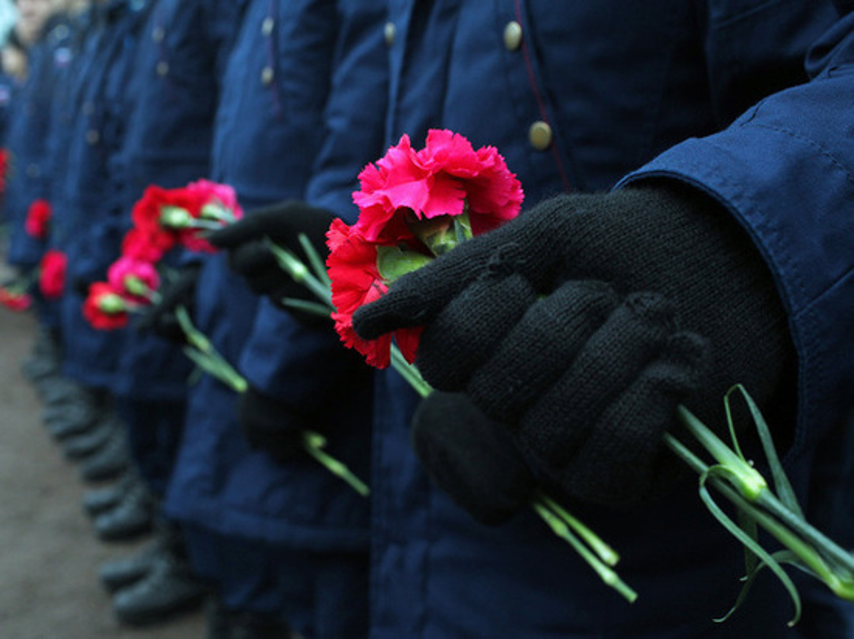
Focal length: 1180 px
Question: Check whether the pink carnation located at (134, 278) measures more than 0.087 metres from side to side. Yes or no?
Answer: no

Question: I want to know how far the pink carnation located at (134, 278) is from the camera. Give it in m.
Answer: approx. 1.39 metres

